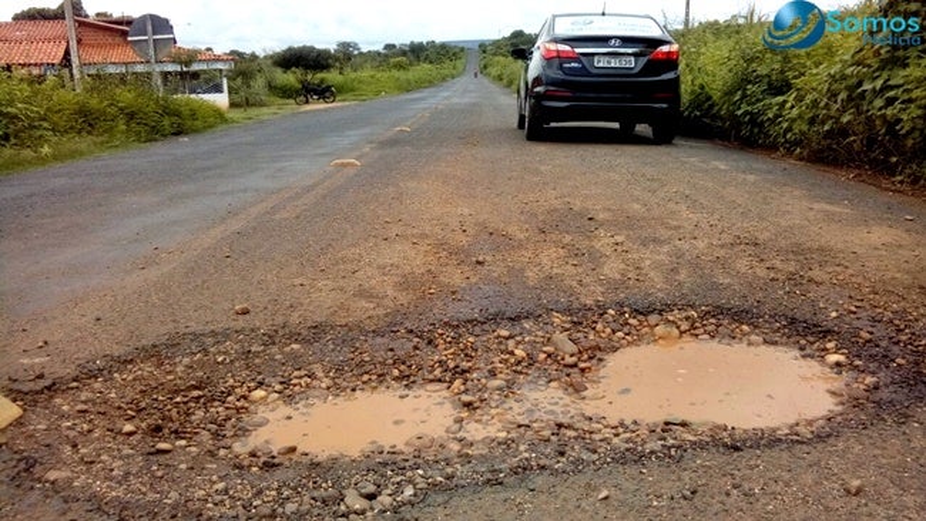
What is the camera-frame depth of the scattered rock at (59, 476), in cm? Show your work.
Edge pixels: (43, 477), (72, 475)
Real size across the line of sight ≈ 8.0 cm
Size in the image = √((72 - 43)² + (477 - 475)²) = 29 px
Focal length ≈ 750 px
Depth = focal length · real size / size in the image = 750 · 8.0 / 29 = 206.9 cm
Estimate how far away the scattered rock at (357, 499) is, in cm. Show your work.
Edge pixels: (344, 491), (368, 511)
Real size across the line of sight ≈ 8.2 cm
Size in the image = √((368 - 344)² + (511 - 491)²) = 31 px
Depth = focal length · real size / size in the image = 750 · 8.2 / 31 = 198.4 cm
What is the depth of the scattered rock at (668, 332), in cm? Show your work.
Edge pixels: (653, 332), (680, 332)
Real size across the line of sight ≈ 11.2 cm
Size in the image = 680 - 653 = 27 px
Depth = focal length · real size / size in the image = 750 · 11.2 / 27 = 311.1 cm
